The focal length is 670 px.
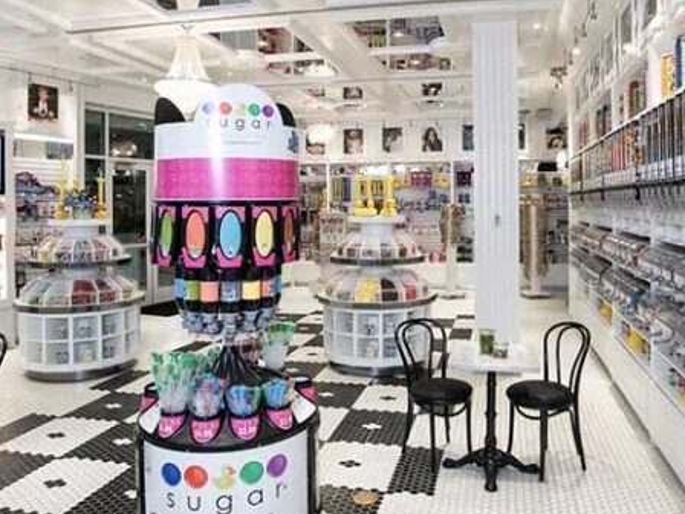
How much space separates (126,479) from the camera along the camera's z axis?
4.28 meters

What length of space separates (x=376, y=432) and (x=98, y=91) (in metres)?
7.44

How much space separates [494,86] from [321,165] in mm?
7908

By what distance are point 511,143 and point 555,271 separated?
6.87m

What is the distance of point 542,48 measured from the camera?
26.8 feet

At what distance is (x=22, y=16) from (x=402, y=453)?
549cm

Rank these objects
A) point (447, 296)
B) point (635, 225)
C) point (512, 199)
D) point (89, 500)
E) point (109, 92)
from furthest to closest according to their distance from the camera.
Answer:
point (447, 296) → point (109, 92) → point (512, 199) → point (635, 225) → point (89, 500)

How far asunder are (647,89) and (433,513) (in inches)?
130

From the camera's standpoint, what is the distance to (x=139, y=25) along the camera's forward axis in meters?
6.89

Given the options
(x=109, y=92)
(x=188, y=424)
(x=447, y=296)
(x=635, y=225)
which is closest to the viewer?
(x=188, y=424)

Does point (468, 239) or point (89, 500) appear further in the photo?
point (468, 239)

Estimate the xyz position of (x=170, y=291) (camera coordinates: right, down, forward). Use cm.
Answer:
(-309, 62, 1229)

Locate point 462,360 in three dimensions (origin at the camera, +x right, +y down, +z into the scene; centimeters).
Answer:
(74, 63, 410)

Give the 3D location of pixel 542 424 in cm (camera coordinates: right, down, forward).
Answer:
(121, 101, 405)

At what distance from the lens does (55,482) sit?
4254mm

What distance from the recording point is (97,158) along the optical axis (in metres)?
10.3

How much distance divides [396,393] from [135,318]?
2926 millimetres

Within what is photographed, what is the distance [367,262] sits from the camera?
671 cm

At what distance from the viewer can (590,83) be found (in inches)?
302

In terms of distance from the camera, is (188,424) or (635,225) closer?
(188,424)

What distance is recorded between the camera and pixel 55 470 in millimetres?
4452

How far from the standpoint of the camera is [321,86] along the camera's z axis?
32.9ft

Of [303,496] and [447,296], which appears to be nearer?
[303,496]
